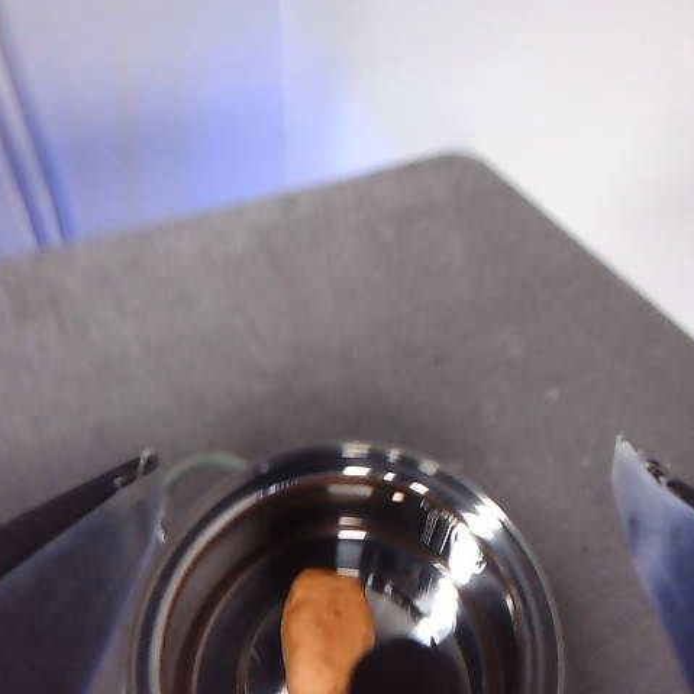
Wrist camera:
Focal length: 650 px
Input: lateral/vertical alignment correction for the potato at (326, 629)
Output: 39 millimetres left; 225 millimetres down
Input: From the camera, how far is the potato at (326, 629)?
Output: 387 millimetres
